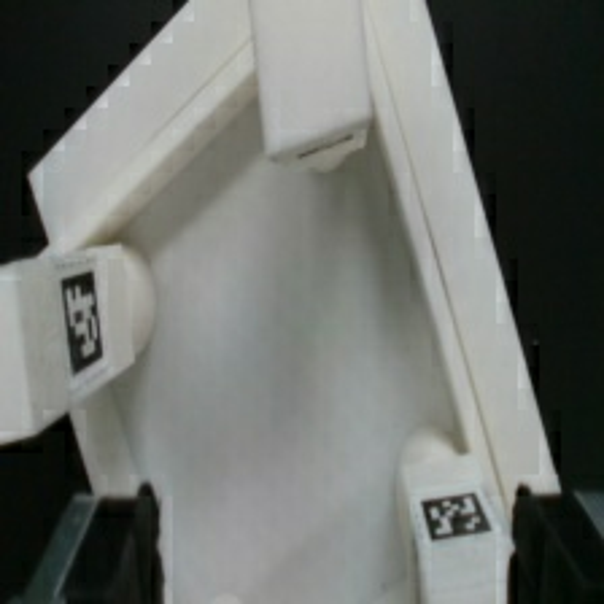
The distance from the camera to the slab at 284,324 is 22 cm.
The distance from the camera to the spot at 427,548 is 15 cm.
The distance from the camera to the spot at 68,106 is 22 cm.
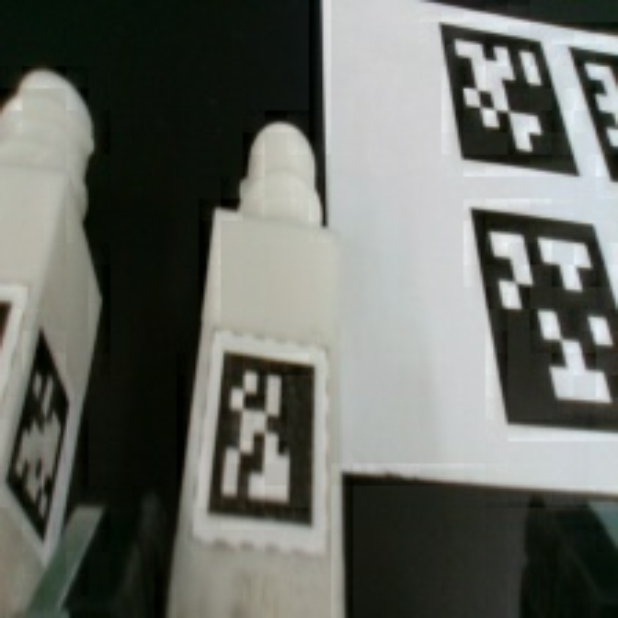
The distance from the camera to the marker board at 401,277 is 14 cm.
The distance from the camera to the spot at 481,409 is 13 cm.
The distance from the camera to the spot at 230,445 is 9 cm.
